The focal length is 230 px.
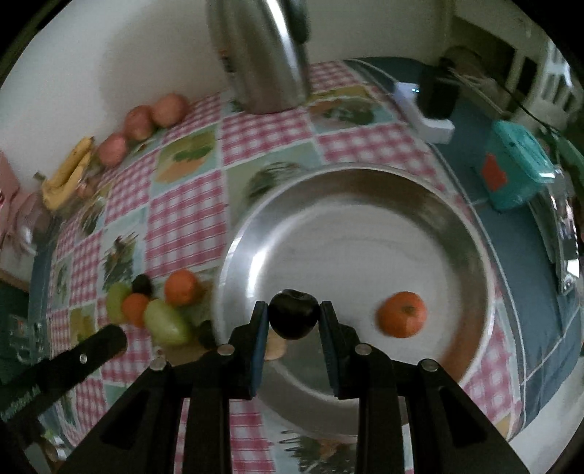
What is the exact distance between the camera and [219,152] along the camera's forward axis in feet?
0.904

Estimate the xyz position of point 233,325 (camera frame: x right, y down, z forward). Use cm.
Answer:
(-4.7, 6.0, 17.0)

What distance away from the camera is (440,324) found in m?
0.154

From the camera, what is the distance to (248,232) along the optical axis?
192mm

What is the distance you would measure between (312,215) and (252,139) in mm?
150

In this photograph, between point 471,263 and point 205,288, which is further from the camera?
point 205,288

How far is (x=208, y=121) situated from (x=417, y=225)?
34.9 cm

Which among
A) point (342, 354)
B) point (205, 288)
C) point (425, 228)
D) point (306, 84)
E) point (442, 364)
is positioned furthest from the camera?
point (306, 84)

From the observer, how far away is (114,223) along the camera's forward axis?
0.281 metres

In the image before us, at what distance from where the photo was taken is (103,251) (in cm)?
26.6

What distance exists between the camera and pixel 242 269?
191mm

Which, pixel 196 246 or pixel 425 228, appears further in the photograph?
pixel 196 246

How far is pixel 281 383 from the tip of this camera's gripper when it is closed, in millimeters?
77

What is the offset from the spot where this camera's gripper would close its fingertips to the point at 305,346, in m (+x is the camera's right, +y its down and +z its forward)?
(0.011, 0.044, 0.046)

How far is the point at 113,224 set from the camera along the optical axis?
280 mm

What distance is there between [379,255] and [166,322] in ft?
0.662

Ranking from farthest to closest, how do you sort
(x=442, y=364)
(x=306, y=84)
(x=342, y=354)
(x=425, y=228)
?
(x=306, y=84) > (x=425, y=228) > (x=442, y=364) > (x=342, y=354)

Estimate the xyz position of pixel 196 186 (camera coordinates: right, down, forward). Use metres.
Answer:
(-0.121, -0.082, 0.262)

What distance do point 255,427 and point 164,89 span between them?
1.839ft

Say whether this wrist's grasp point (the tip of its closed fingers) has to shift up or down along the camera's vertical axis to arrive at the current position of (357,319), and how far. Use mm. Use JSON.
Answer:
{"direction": "down", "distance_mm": 21}

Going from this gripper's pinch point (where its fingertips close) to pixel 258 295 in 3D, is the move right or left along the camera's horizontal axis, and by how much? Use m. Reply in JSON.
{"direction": "left", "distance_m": 0.030}

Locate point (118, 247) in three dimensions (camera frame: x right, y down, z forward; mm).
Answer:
(-255, -5, 260)

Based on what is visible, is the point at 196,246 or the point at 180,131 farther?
the point at 180,131

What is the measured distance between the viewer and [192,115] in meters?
0.340

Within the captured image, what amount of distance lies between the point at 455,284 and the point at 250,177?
0.243 m

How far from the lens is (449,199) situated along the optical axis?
16.0 centimetres

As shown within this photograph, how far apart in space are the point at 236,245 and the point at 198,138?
231 millimetres
